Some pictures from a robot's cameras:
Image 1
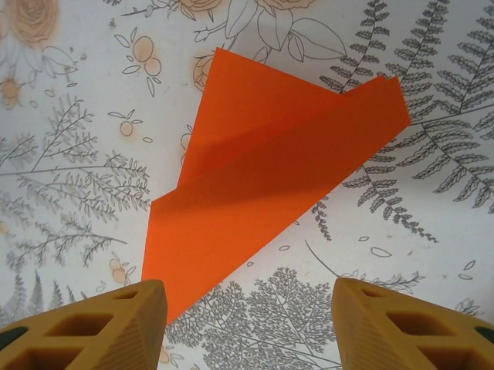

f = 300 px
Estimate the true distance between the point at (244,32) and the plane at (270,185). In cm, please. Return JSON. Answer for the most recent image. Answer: {"result_cm": 6.9}
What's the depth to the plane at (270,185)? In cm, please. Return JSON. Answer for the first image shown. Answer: {"result_cm": 12.3}
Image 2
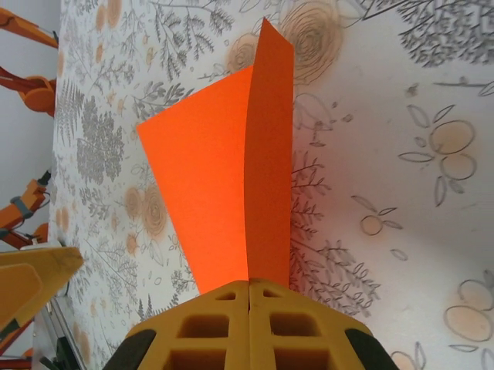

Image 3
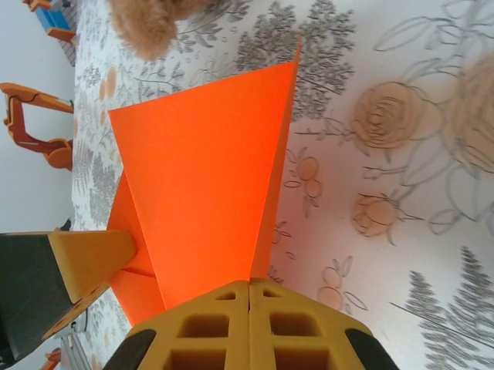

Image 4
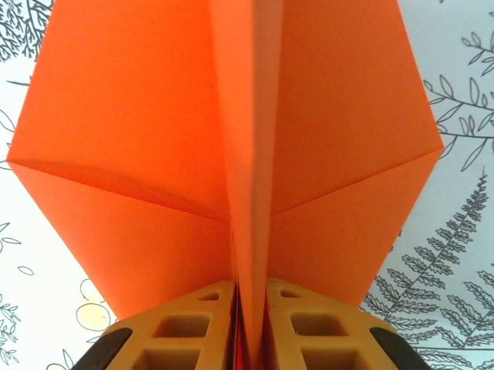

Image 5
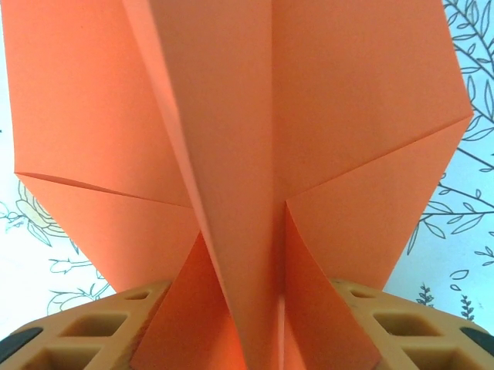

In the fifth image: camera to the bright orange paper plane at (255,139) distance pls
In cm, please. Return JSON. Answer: {"result_cm": 7.6}
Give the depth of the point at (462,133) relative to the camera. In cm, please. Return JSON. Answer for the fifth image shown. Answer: {"result_cm": 7.9}
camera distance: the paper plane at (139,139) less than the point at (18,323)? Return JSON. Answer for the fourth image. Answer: {"result": true}
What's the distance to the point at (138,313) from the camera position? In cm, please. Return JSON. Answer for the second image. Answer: {"result_cm": 27.5}
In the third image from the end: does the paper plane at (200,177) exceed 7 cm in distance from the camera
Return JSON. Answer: {"result": true}
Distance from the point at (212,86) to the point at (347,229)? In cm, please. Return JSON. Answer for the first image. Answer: {"result_cm": 8.8}
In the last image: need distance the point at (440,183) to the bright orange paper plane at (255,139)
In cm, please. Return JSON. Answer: {"result_cm": 5.3}
